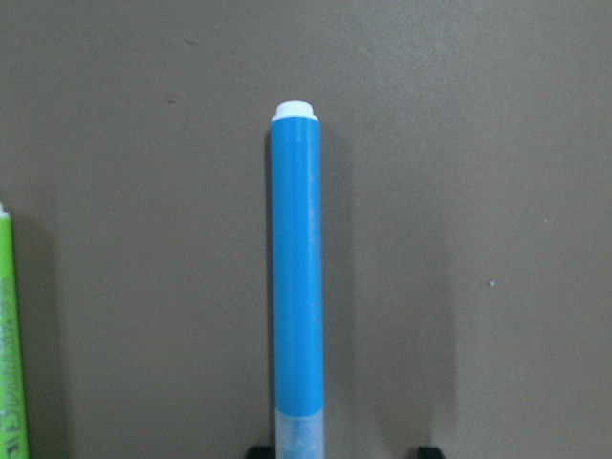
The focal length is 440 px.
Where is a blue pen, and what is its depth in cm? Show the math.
Position in the image: (296, 150)
Opposite edges: (274, 280), (321, 279)
Size in the image = sqrt((321 - 274)^2 + (280 - 279)^2) = 47 px
Actual size ≈ 1.5 cm
Distance = focal length * actual size / size in the image = 440 * 1.5 / 47 = 14.0 cm
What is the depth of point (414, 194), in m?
0.151
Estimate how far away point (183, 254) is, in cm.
14.6
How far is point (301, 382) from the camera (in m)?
0.135
